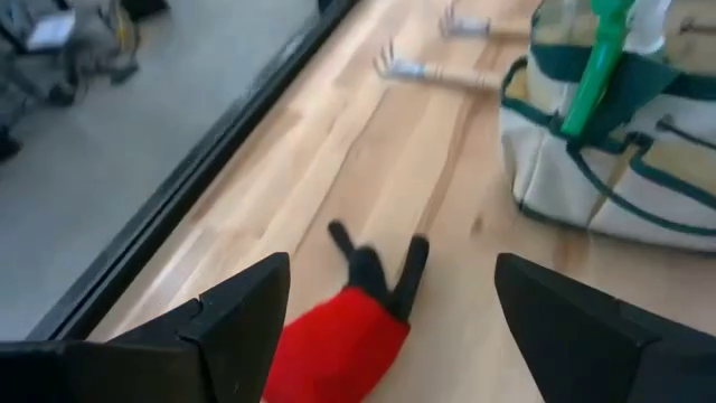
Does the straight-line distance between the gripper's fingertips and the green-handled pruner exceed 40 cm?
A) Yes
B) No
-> B
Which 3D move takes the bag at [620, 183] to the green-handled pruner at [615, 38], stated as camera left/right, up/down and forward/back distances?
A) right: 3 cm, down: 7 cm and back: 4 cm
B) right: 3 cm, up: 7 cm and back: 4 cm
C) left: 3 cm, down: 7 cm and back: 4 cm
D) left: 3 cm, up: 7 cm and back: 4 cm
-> D
